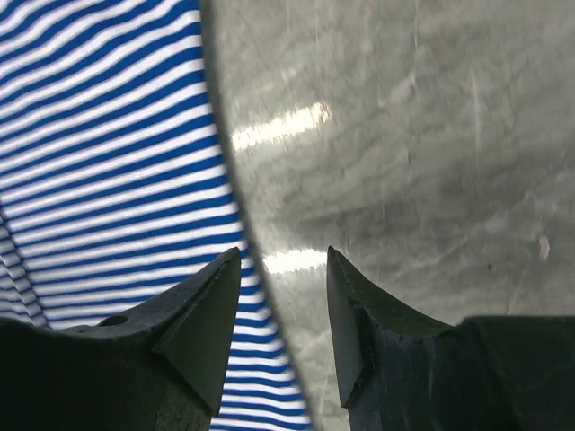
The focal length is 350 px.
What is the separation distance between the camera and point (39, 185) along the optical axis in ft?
0.722

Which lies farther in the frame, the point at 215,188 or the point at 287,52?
the point at 215,188

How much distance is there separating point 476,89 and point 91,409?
0.148 metres

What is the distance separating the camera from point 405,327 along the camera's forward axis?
70 millimetres

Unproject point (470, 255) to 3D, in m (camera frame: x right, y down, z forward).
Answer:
(0.074, 0.017, 0.149)

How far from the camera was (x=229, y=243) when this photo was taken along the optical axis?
0.185m

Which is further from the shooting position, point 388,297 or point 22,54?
point 22,54

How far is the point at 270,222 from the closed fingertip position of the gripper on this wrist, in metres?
0.030

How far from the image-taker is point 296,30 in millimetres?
147

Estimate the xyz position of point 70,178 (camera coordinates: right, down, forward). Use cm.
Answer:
(-13.5, -2.2, 21.0)

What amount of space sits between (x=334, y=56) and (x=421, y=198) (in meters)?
0.070

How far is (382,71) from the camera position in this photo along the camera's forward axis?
0.461ft

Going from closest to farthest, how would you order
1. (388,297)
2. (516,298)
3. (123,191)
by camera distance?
(388,297)
(516,298)
(123,191)

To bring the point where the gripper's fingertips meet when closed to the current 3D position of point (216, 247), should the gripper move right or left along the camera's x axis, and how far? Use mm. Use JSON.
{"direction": "left", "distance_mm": 37}

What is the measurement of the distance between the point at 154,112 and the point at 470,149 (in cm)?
14.8

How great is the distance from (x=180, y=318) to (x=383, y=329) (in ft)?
0.143

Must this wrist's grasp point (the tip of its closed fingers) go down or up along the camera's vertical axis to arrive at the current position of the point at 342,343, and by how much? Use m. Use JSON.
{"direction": "down", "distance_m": 0.018}

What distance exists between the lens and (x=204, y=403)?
0.093m

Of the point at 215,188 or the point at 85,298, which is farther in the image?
the point at 85,298

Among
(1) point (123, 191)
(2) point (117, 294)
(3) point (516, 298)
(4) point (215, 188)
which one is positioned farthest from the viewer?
(2) point (117, 294)

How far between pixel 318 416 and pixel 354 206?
125mm

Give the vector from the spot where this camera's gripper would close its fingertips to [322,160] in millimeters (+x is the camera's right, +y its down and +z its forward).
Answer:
(17, -43, 9)

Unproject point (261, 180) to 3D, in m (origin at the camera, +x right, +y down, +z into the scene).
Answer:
(-0.016, -0.017, 0.170)

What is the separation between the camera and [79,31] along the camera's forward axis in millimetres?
179

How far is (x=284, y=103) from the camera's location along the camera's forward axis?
157mm

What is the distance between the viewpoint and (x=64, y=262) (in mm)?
232

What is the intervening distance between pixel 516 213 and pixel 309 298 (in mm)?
100
